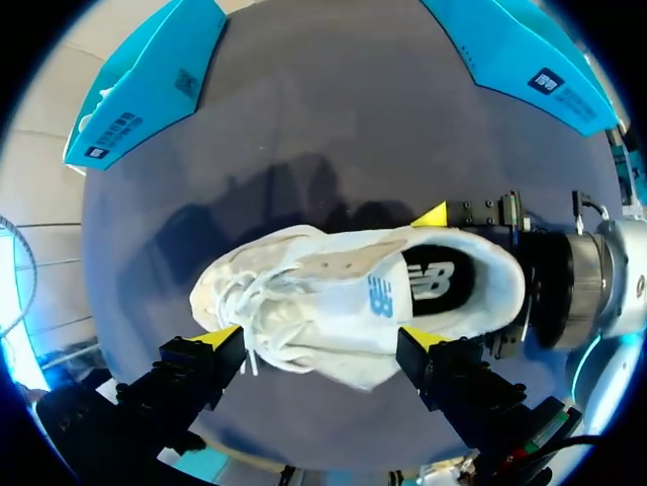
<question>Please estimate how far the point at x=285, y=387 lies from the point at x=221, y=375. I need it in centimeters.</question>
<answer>approx. 20.3 cm</answer>
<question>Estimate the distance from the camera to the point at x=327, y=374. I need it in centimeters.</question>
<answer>approx. 11.0 cm</answer>
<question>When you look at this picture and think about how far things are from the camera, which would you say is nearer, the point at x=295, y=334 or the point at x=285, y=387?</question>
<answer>the point at x=295, y=334</answer>
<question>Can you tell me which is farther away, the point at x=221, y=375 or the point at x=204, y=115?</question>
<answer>the point at x=204, y=115</answer>
